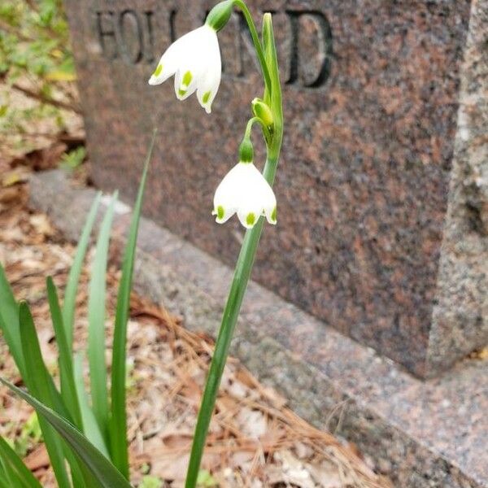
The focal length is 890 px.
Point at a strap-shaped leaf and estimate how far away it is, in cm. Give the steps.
Location: (122, 335)
Edge pixels: (115, 464), (154, 135)
Size in the image = sqrt((154 - 115)^2 + (464 - 135)^2) = 331 px
True size: about 11.8 cm
Distance = focal length * true size / size in the image = 890 * 11.8 / 331 = 31.7 cm
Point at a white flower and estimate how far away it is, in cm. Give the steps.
Location: (193, 66)
Edge pixels: (186, 98), (200, 27)
Size in the image = sqrt((200 - 186)^2 + (98 - 27)^2) = 72 px
True size: about 2.0 cm
Distance = focal length * true size / size in the image = 890 * 2.0 / 72 = 24.7 cm
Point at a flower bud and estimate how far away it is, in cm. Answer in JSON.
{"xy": [262, 111], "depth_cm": 25.6}
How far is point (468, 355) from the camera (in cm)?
38.9
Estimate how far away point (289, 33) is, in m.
0.396
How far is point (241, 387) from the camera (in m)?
0.438
